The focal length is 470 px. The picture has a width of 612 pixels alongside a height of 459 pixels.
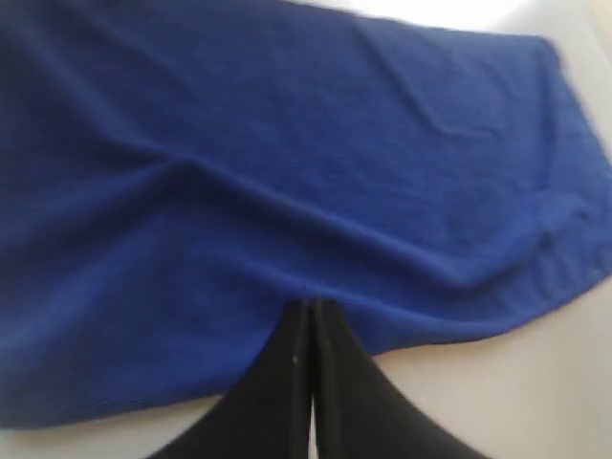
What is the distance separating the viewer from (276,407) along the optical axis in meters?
0.071

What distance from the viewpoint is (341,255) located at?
28.0 cm

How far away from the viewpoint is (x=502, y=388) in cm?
31.2

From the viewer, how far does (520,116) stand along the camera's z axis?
47.1cm

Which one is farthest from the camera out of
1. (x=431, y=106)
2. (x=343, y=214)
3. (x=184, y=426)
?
(x=431, y=106)

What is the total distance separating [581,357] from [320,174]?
0.264 m

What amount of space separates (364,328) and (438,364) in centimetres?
6.0

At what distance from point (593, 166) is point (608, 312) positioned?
0.158 metres

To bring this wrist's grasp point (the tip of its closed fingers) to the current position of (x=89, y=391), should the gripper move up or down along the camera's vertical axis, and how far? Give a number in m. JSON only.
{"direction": "down", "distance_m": 0.039}

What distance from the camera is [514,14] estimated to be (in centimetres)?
57.6

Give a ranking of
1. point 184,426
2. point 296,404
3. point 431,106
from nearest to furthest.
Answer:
point 296,404, point 184,426, point 431,106

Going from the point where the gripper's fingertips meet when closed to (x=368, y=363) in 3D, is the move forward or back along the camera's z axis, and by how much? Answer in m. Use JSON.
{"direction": "back", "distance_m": 0.034}

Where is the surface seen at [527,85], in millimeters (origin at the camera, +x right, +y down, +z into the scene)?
(235, -129, 500)

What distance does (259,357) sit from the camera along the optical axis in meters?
0.088

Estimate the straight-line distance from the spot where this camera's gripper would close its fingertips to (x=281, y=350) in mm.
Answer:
31

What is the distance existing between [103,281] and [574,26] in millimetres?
723

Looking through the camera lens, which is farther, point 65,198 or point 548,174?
point 548,174

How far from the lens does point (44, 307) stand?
187mm

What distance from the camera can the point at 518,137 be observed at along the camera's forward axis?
454 millimetres

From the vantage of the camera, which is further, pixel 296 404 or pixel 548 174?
pixel 548 174

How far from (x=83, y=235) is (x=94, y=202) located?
0.054 feet

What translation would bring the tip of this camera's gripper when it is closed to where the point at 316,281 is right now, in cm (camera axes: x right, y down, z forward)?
(0.5, 0.9, 14.3)

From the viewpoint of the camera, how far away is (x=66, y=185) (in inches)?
8.23

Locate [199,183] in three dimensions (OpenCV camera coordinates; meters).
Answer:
(-0.055, -0.013, 0.245)

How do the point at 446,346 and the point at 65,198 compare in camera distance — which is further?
the point at 446,346

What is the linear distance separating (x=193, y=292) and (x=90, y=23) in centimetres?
15.0

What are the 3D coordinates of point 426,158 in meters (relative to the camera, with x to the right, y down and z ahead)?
(0.095, -0.039, 0.365)
